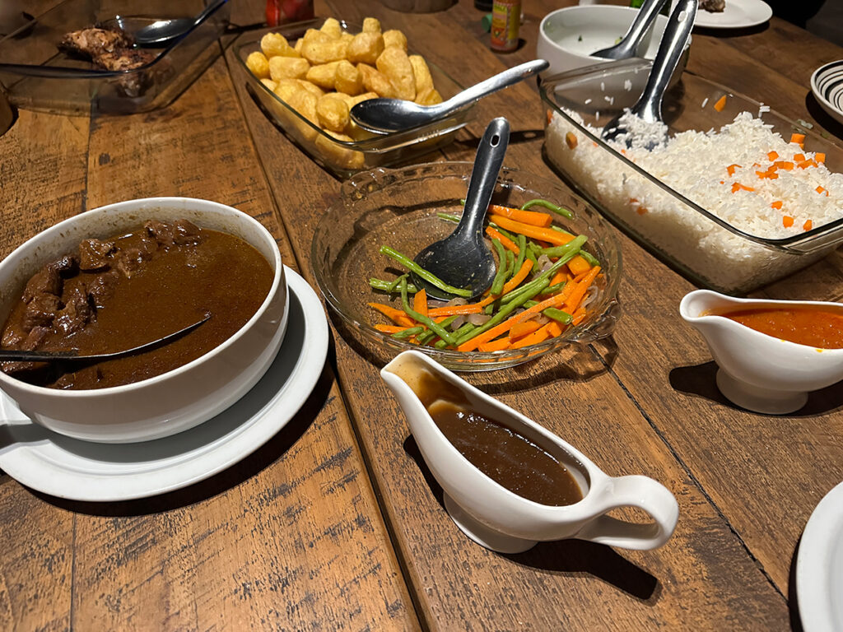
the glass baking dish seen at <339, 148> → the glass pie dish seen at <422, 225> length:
11.9 centimetres
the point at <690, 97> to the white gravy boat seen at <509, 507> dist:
53.7 centimetres
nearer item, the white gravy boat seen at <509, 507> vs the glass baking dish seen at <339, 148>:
the white gravy boat
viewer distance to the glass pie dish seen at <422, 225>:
63.9 centimetres
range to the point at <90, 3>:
94.1 centimetres
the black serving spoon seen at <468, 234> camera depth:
59.9 centimetres
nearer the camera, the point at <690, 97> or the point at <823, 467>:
the point at <823, 467>
